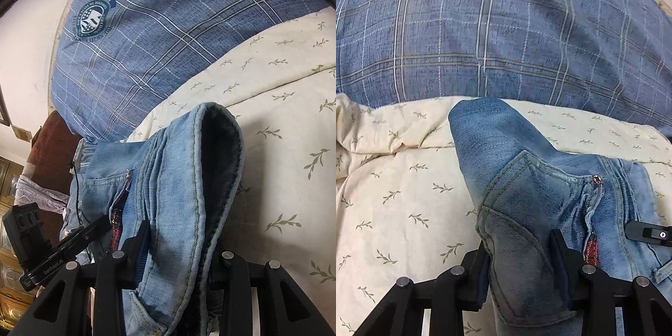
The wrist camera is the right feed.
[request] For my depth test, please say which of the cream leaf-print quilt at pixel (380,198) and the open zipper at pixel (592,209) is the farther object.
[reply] The cream leaf-print quilt
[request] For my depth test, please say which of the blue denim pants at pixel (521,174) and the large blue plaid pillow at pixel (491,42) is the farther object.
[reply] The large blue plaid pillow
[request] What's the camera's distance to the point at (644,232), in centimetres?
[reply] Approximately 13 centimetres
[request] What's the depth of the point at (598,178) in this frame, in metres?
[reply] Approximately 0.16 metres
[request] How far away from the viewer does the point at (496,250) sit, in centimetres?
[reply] Approximately 10 centimetres
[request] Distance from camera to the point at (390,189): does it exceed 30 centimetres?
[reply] No
